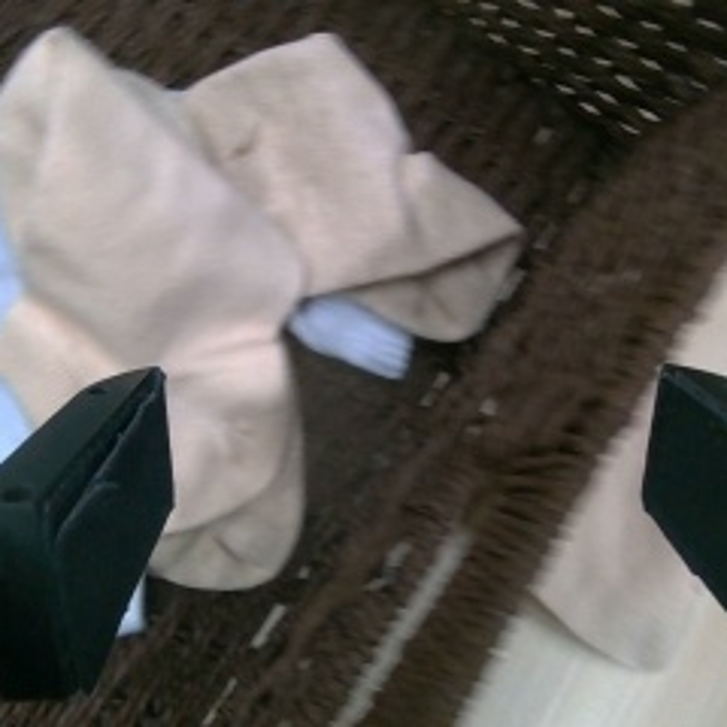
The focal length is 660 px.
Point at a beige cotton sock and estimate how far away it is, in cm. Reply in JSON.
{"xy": [159, 265], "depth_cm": 17.7}
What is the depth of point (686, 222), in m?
0.154
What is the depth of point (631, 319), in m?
0.145
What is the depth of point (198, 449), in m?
0.201
